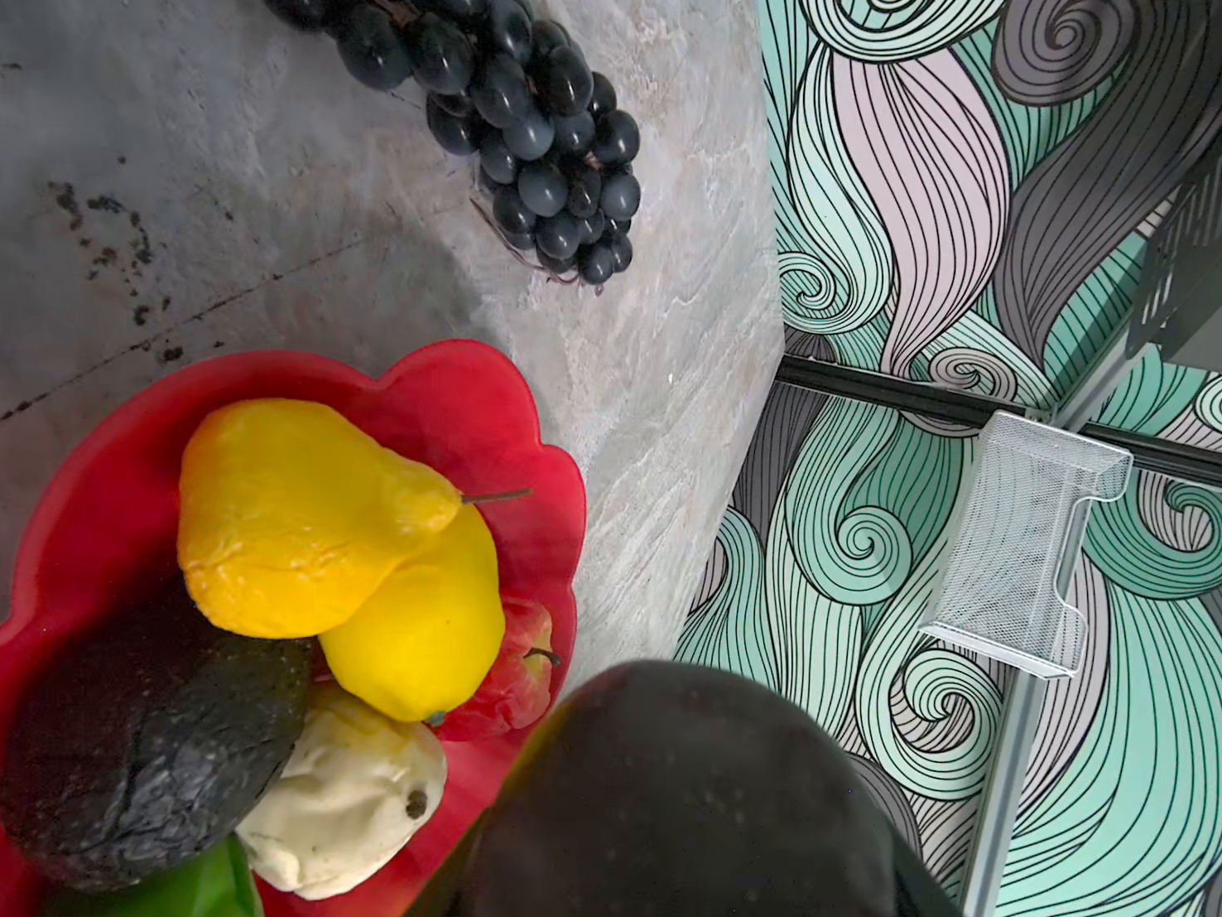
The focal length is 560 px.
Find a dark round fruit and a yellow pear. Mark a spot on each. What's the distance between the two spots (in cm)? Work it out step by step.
Dark round fruit: pixel (377, 60), depth ≈ 15.7 cm
Yellow pear: pixel (305, 509), depth ≈ 12.7 cm
Difference across the image ≈ 11.8 cm
Depth difference = 15.7 - 12.7 = 3.0 cm
Total distance = √(difference across the image² + depth difference²) = √(11.8² + 3.0²) = 12.2 cm
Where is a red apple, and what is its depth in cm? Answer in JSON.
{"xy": [509, 702], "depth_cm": 22.9}
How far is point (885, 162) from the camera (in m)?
0.544
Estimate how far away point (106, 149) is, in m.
0.134
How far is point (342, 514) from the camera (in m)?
0.133
